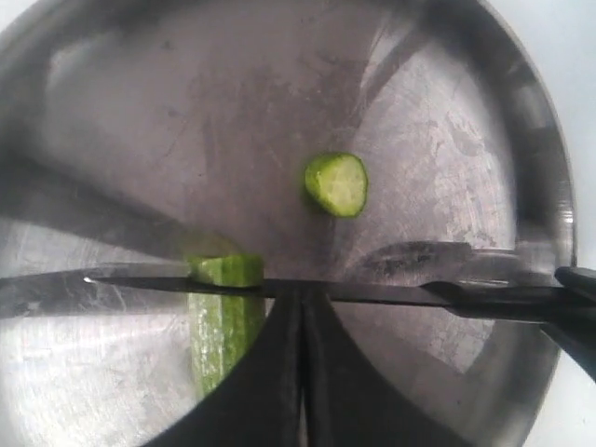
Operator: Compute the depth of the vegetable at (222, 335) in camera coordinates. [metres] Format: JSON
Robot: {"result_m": 0.134}
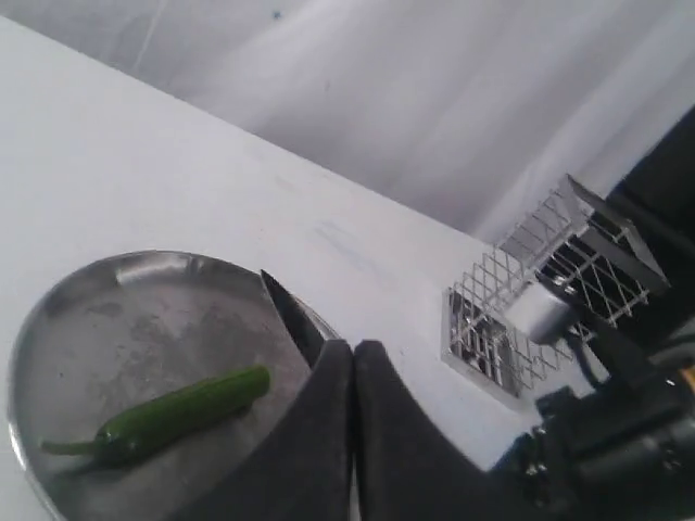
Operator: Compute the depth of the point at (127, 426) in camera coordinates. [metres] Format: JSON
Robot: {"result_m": 0.275}
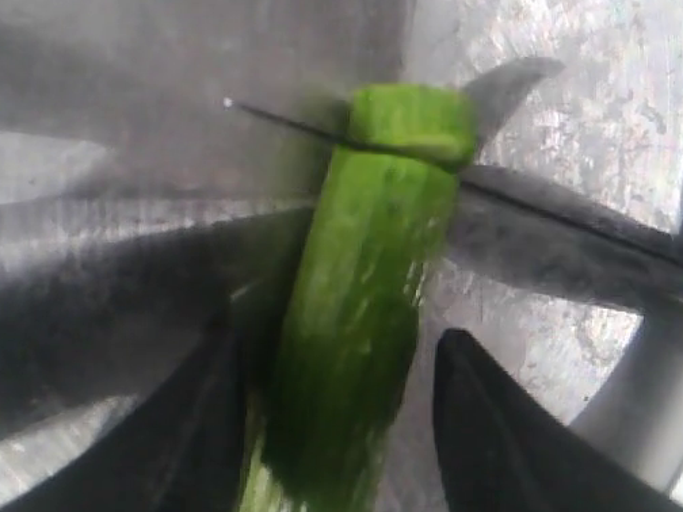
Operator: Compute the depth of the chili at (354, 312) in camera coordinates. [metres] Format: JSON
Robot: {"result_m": 0.105}
